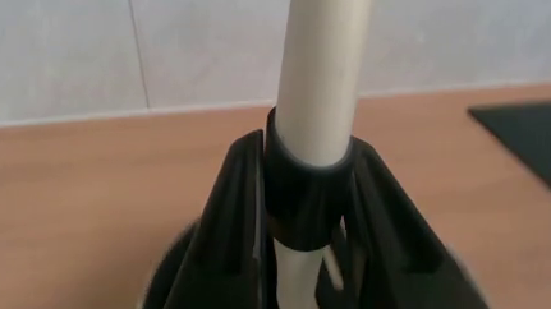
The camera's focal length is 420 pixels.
Range to pixel x=37, y=151? [cm] Round it. Spell it out.
fifty-three centimetres
At what distance from the camera does pixel x=36, y=256 appear? [cm] Round it. Spell it out.
forty centimetres
What distance is there between pixel x=520, y=17 and pixel x=543, y=175? [cm] Round it. Spell it out.
thirty-two centimetres
quick check: pixel x=426, y=190 or pixel x=520, y=17 closer to cam?
pixel x=426, y=190
distance camera pixel x=177, y=21
[cm] Round it. Spell it out.
fifty-nine centimetres
Distance of pixel x=543, y=175 from the lens? [cm] Round it. Spell it out.
fifty-five centimetres
Tell me the distance from the camera to pixel x=519, y=15. [cm] Round it. Spell it out.
seventy-one centimetres
